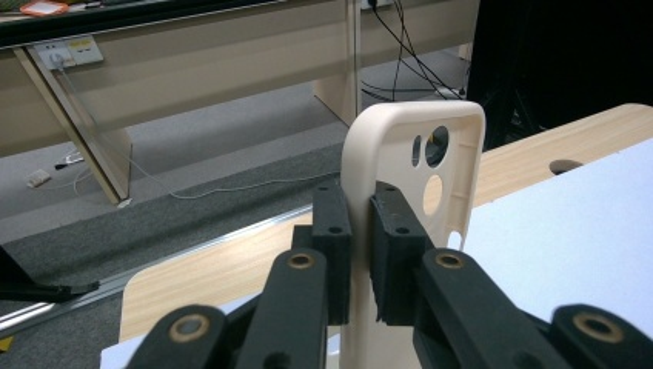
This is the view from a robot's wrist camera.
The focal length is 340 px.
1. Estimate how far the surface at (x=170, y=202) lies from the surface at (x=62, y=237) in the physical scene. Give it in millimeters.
408
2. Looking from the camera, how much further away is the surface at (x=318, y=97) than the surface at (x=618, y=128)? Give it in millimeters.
1507
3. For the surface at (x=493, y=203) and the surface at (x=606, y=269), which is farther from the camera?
surface at (x=493, y=203)
